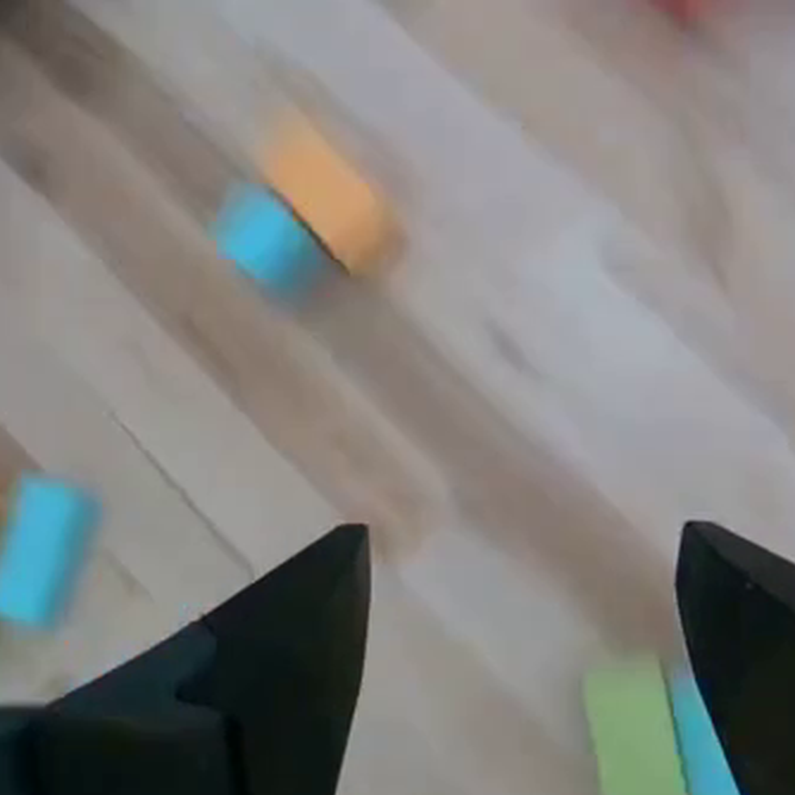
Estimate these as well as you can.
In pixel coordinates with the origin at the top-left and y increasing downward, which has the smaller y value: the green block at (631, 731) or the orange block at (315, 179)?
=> the orange block
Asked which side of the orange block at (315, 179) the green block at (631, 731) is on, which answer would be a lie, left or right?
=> left
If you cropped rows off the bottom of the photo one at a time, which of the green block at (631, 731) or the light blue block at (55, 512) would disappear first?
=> the green block
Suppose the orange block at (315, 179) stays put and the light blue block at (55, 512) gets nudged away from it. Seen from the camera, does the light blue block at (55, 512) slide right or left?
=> left
